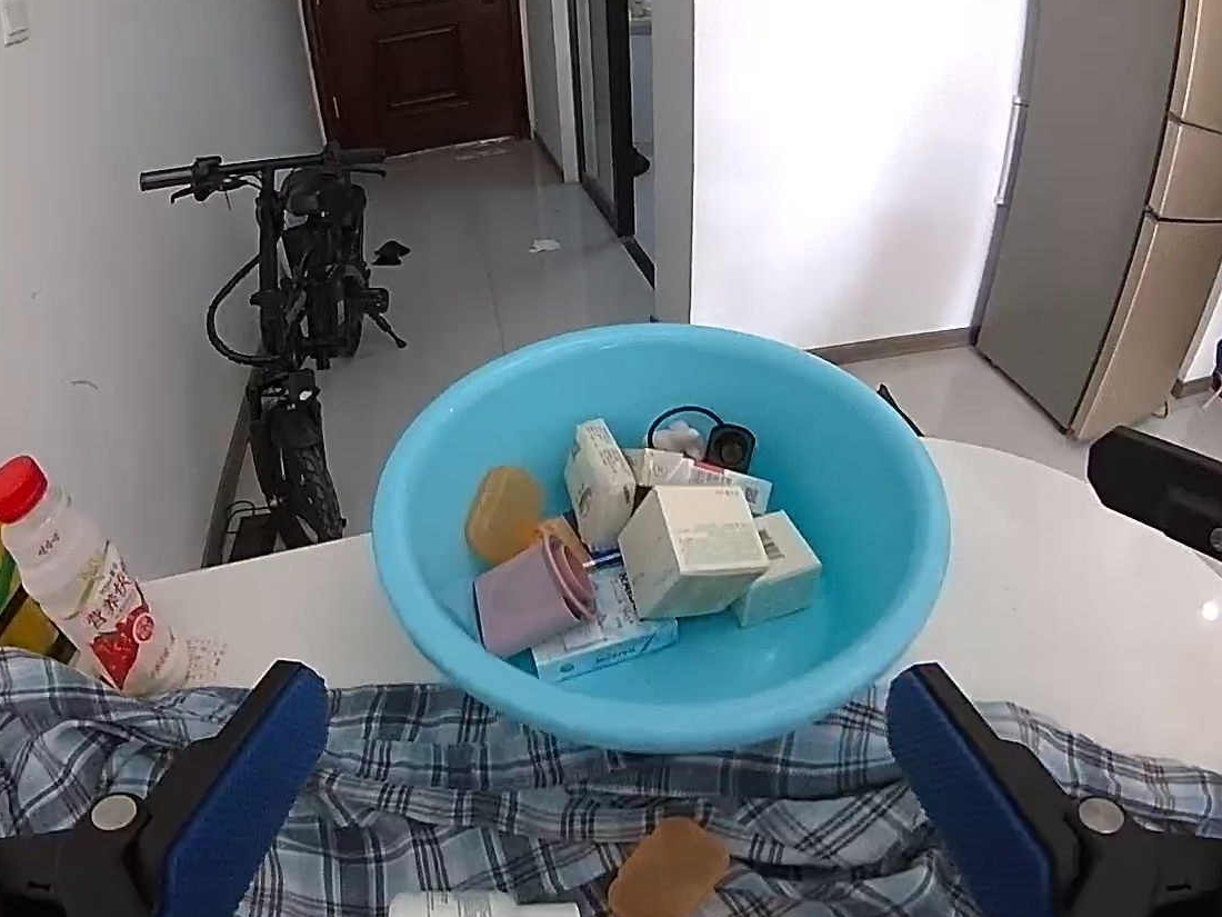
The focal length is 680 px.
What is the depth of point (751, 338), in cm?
45.1
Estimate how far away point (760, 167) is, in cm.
144.2
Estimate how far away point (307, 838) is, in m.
0.303
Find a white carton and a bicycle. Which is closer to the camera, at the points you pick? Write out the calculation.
White carton: pixel (692, 549), depth ≈ 35.5 cm
Bicycle: pixel (316, 298), depth ≈ 154.9 cm
Comparison: 35.5 < 154.9
Closer to the camera: white carton
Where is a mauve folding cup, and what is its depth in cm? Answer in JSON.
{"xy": [538, 594], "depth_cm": 37.8}
